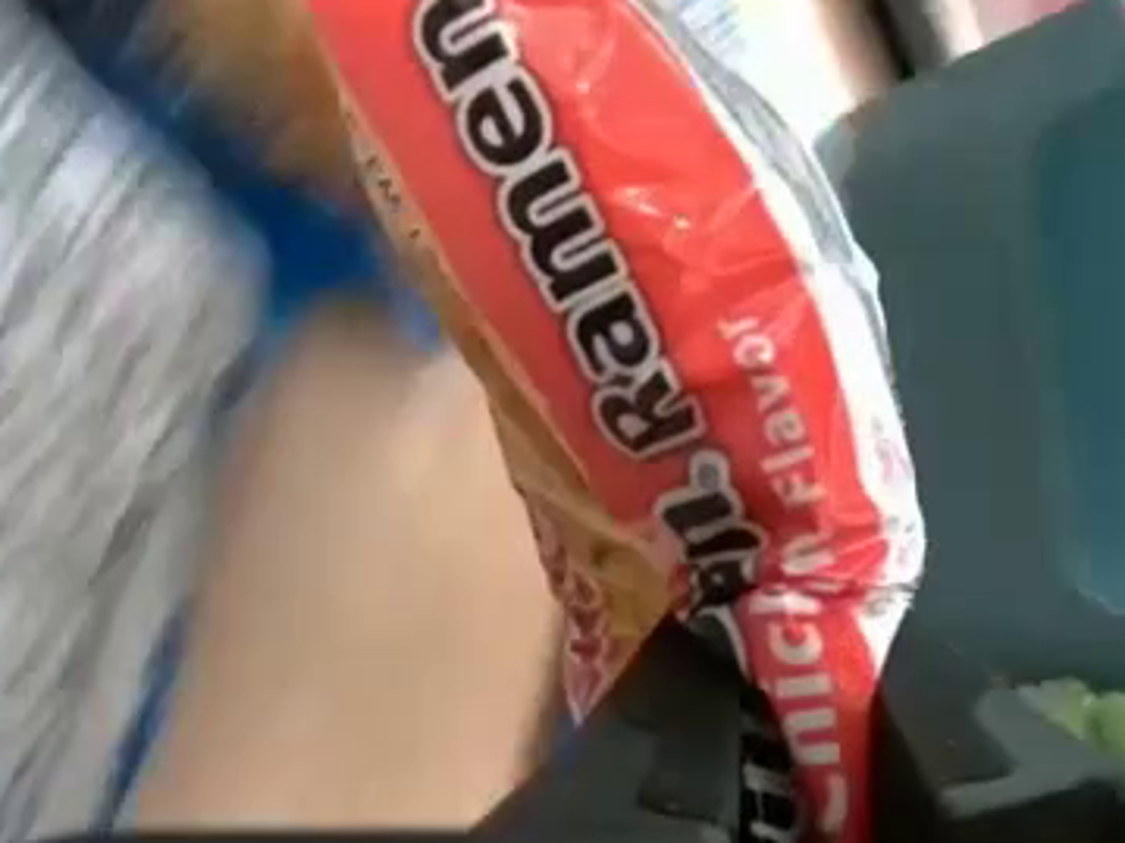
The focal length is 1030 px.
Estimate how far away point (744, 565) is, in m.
0.082
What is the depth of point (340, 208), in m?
0.184
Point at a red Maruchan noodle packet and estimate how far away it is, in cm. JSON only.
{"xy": [600, 198], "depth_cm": 8.0}
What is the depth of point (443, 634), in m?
0.197
